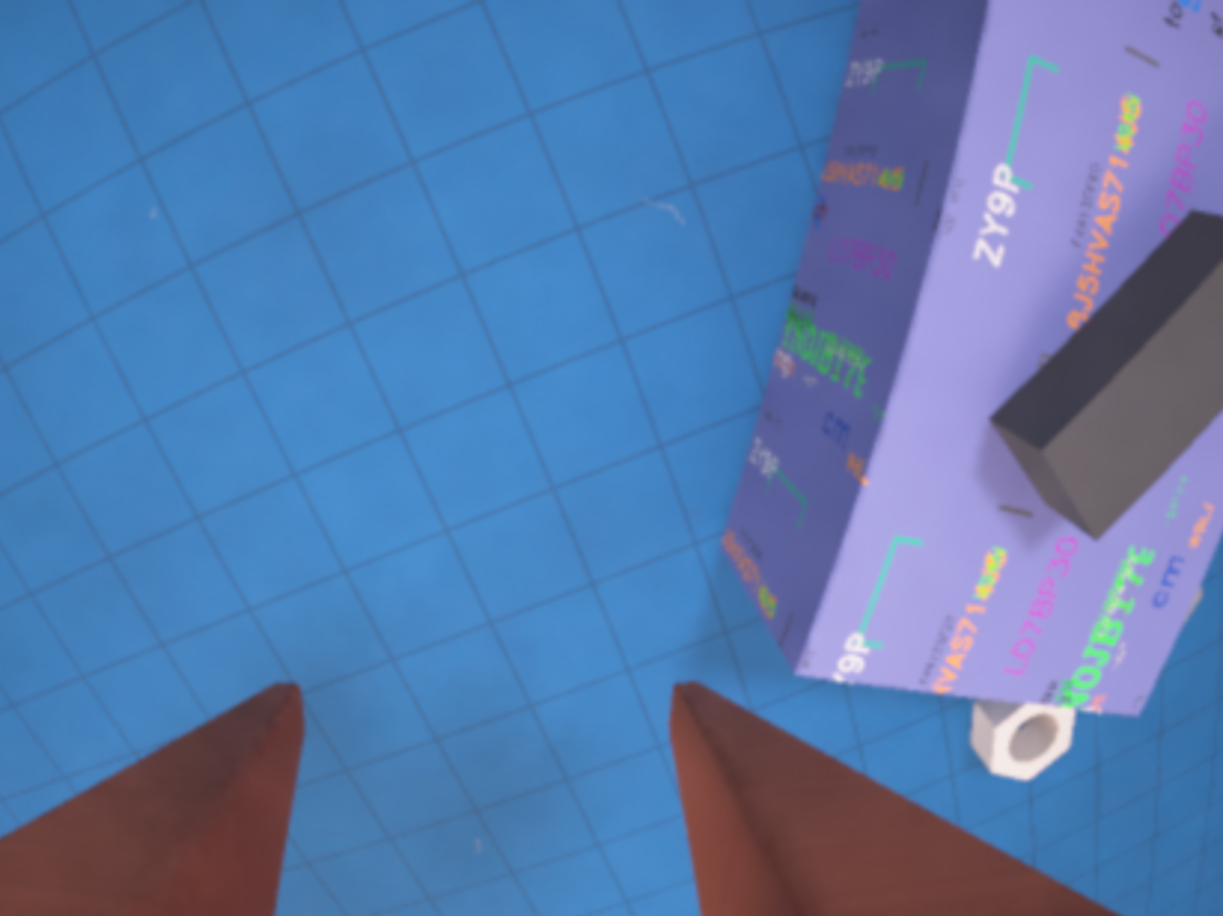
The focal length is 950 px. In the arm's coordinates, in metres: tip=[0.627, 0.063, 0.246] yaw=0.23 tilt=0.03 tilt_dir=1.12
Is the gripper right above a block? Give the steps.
Block: pixel (1150, 370)
Going straight down, the gripper lands at: (473, 379)
Offset right in the picture ≈ 0.130 m
Offset up in the picture ≈ 0.028 m
Picture right, in the arm's axes = (cos(yaw), sin(yaw)) = (cos(0.23), sin(0.23)) = (0.974, 0.228)
Picture up, in the arm's axes = (-sin(yaw), cos(yaw)) = (-0.228, 0.974)
Move = offset right * picture right + offset up * picture up = 0.130 * (0.974, 0.228) + 0.028 * (-0.228, 0.974) = (0.120, 0.057) m
New position = tip + move = (0.627, 0.063) + (0.120, 0.057) = (0.747, 0.120) m
Distance to move = sqrt(0.120^2 + 0.057^2) = 0.133 m
Lined up (within 0.02 m)? 0.133 >= 0.02, so no
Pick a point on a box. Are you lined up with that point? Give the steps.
Box: pixel (971, 292)
Going straight down, the gripper lands at: (473, 379)
Offset right in the picture ≈ 0.098 m
Offset up in the picture ≈ 0.037 m
Picture right, in the arm's axes = (cos(yaw), sin(yaw)) = (cos(0.23), sin(0.23)) = (0.974, 0.228)
Picture up, in the arm's axes = (-sin(yaw), cos(yaw)) = (-0.228, 0.974)
Move = offset right * picture right + offset up * picture up = 0.098 * (0.974, 0.228) + 0.037 * (-0.228, 0.974) = (0.087, 0.058) m
New position = tip + move = (0.627, 0.063) + (0.087, 0.058) = (0.714, 0.121) m
Distance to move = sqrt(0.087^2 + 0.058^2) = 0.105 m
Lined up (within 0.02 m)? 0.105 >= 0.02, so no
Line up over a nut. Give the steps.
Nut: pixel (1028, 742)
Going straight down, the gripper lands at: (473, 379)
Offset right in the picture ≈ 0.193 m
Offset up in the picture ≈ -0.123 m
Picture right, in the arm's axes = (cos(yaw), sin(yaw)) = (cos(0.23), sin(0.23)) = (0.974, 0.228)
Picture up, in the arm's axes = (-sin(yaw), cos(yaw)) = (-0.228, 0.974)
Move = offset right * picture right + offset up * picture up = 0.193 * (0.974, 0.228) + (-0.123) * (-0.228, 0.974) = (0.216, -0.076) m
New position = tip + move = (0.627, 0.063) + (0.216, -0.076) = (0.843, -0.013) m
Distance to move = sqrt(0.216^2 + (-0.076)^2) = 0.229 m
Lined up already (within 0.02 m)? 0.229 >= 0.02, so no
